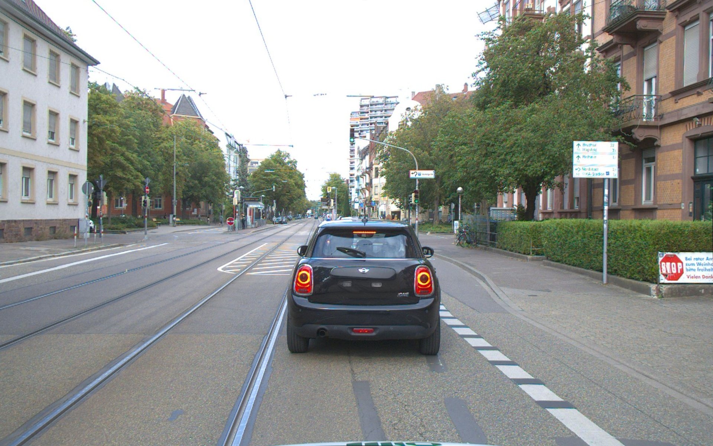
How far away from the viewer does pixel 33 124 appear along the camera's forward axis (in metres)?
29.7

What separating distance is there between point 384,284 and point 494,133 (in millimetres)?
16380

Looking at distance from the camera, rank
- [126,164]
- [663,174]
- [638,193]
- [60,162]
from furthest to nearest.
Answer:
[126,164]
[60,162]
[638,193]
[663,174]

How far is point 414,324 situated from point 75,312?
20.1 feet

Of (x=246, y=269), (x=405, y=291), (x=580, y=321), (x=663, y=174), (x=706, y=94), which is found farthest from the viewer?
(x=663, y=174)

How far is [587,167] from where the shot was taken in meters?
13.1

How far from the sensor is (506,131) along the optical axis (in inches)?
830

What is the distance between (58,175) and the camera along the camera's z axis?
32.4 metres

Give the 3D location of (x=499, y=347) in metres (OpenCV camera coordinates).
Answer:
(1.64, 1.46, 7.20)

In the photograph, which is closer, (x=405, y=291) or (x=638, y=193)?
(x=405, y=291)

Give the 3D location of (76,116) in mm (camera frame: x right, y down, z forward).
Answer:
(-16514, -5630, 34628)

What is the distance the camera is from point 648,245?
11461 mm

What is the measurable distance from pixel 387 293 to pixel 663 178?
60.0ft

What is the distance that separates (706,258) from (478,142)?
10886mm

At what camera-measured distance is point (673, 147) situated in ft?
67.2

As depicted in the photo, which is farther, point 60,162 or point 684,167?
point 60,162

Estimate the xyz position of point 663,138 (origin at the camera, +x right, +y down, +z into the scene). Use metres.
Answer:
(10.61, -2.70, 21.11)

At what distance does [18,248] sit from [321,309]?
76.5 ft

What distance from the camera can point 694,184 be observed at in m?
19.7

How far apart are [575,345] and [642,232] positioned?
512cm

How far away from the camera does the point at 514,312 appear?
998cm

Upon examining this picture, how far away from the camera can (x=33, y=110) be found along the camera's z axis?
29684 mm

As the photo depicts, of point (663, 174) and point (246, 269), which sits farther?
point (663, 174)
